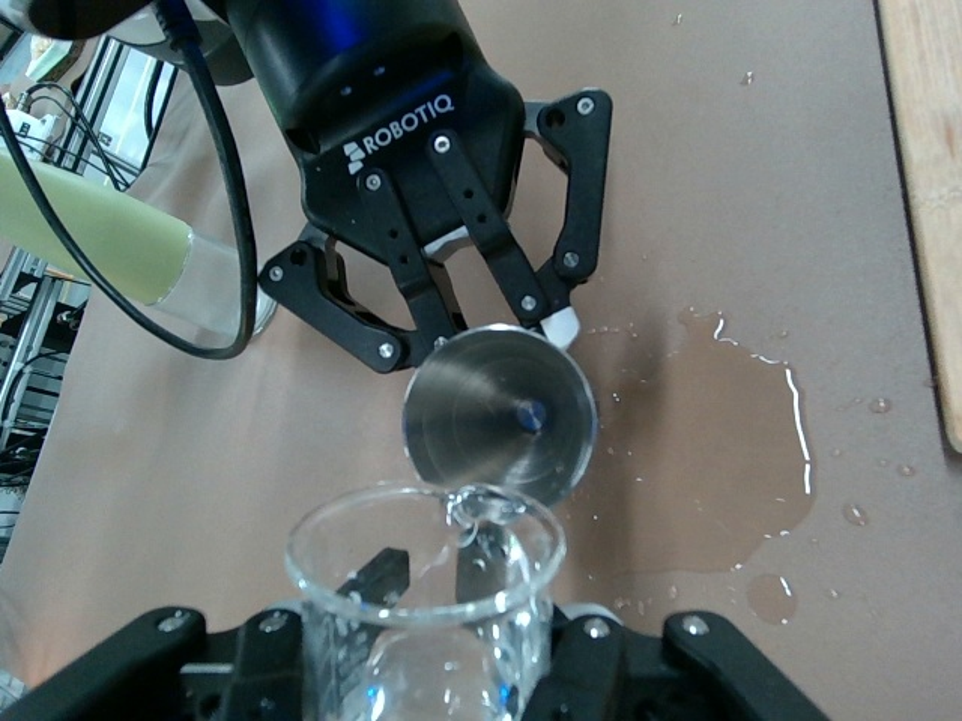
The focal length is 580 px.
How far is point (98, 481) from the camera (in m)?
0.602
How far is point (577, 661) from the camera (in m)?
0.097
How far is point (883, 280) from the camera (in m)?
0.228
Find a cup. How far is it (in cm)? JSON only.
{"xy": [426, 582], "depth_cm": 14.0}
